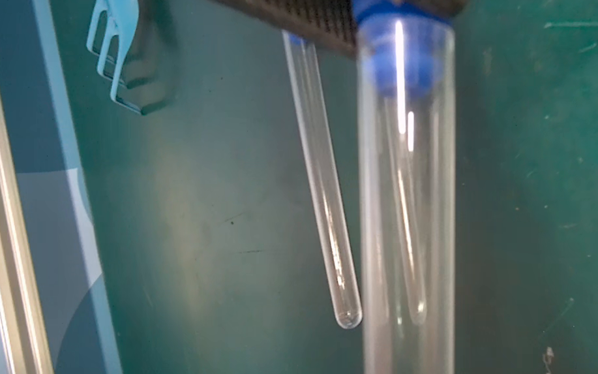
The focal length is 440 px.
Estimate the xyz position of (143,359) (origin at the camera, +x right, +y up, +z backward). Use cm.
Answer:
(-14.1, -15.6, -46.1)

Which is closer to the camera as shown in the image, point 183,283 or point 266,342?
point 266,342

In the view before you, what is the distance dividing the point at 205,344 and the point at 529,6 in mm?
312

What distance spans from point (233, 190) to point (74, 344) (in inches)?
12.40

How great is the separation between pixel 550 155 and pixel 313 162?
125mm

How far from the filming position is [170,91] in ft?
1.18

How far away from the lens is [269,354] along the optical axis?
11.30 inches

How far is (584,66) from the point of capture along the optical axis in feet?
0.41

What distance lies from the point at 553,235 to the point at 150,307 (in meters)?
0.38

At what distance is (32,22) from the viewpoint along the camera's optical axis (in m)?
0.56

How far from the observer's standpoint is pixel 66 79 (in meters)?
0.55

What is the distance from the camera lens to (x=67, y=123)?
555 mm

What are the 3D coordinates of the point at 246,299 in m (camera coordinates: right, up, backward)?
(-0.031, -0.070, -0.303)

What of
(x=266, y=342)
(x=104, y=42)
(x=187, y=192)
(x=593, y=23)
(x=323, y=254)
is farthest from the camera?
(x=104, y=42)

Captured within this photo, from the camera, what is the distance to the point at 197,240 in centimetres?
34.9

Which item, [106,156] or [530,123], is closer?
[530,123]

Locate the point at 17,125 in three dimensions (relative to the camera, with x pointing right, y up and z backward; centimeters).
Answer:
(-27.3, 5.6, -53.2)

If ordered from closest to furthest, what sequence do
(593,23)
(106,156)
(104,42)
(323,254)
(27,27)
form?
(593,23), (323,254), (104,42), (106,156), (27,27)

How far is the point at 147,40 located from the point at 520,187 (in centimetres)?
32.0

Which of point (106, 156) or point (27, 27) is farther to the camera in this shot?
point (27, 27)

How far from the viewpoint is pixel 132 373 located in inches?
19.33

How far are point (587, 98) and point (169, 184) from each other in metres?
0.31

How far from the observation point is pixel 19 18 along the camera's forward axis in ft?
1.83
